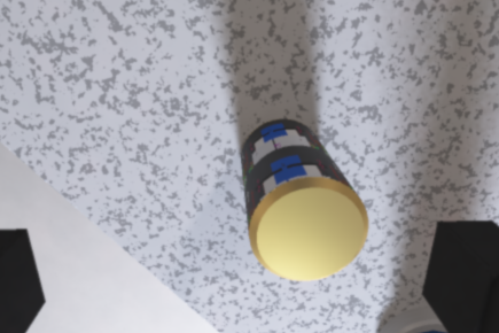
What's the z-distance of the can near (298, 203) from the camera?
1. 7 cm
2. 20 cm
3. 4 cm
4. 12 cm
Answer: 2
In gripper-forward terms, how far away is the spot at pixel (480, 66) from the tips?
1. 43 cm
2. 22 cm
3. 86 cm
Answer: 2
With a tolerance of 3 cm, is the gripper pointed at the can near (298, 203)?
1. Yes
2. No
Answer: 2
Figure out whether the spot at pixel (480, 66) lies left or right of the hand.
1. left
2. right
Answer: 2
